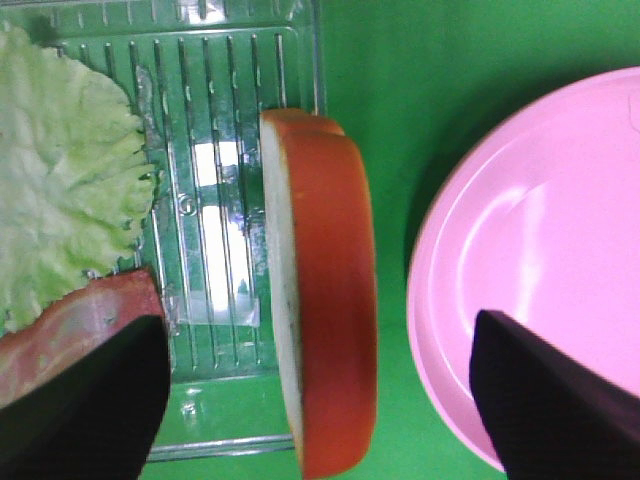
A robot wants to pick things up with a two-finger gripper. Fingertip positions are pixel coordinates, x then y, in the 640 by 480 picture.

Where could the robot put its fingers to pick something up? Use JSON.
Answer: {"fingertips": [[199, 468], [211, 404]]}

